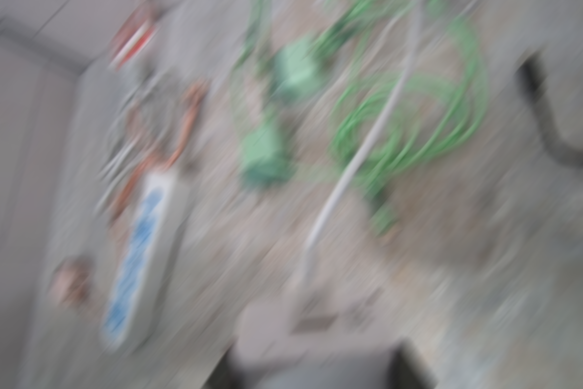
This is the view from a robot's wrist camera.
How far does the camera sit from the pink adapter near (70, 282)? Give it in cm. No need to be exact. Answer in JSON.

{"answer_cm": 38}

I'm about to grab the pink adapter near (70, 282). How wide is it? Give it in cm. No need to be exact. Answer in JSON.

{"answer_cm": 4}

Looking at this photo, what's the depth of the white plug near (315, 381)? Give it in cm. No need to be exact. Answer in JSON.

{"answer_cm": 8}

